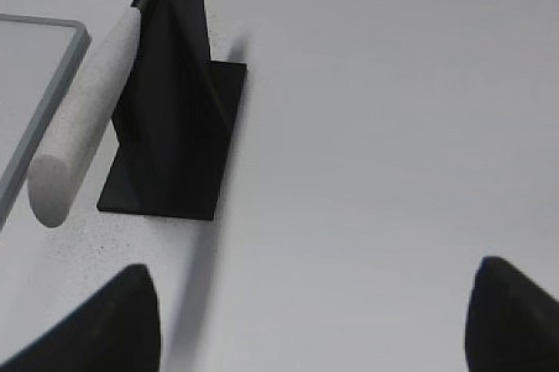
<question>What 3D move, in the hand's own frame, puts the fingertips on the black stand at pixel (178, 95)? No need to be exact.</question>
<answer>Left by 9 cm, down by 4 cm, forward by 29 cm</answer>
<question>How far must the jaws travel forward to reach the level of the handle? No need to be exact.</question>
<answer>16 cm</answer>
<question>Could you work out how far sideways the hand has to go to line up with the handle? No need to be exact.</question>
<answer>Left by 10 cm</answer>
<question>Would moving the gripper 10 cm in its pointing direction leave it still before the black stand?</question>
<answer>Yep</answer>
